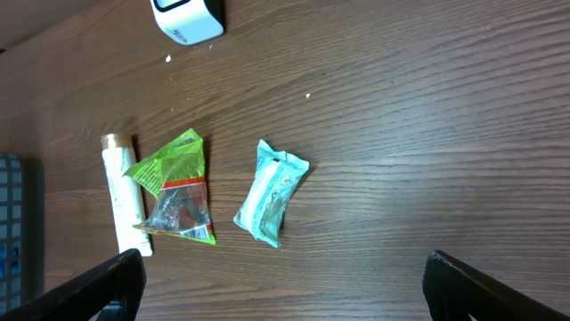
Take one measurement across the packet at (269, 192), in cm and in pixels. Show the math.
Real size ≈ 11.3 cm
Endpoints: (253, 236), (285, 151)
Size in pixels = √((285 - 253)² + (236 - 151)²) = 91 px
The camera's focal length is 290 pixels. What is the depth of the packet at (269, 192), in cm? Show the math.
Depth = focal length × real size / size in pixels = 290 × 11.3 / 91 = 36.0 cm
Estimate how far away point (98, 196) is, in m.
0.559
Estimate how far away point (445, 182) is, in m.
0.310
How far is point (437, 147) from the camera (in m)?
0.315
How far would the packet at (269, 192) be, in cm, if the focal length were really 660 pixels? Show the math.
Depth = focal length × real size / size in pixels = 660 × 11.3 / 91 = 82.0 cm
